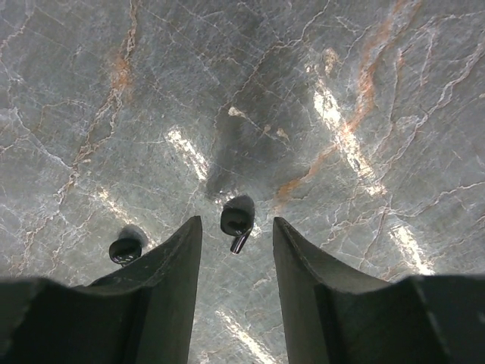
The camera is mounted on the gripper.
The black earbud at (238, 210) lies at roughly 16.1 centimeters from the camera.
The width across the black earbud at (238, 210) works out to 1.8 centimeters.
